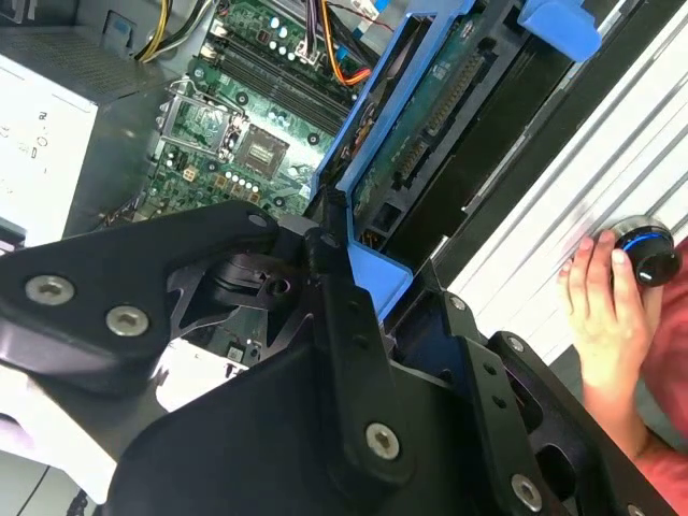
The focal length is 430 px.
At which pixel can you see a knob, and how far away, in cm? (645,253), 43.3 centimetres
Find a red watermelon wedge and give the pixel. I can't find the red watermelon wedge in this picture.
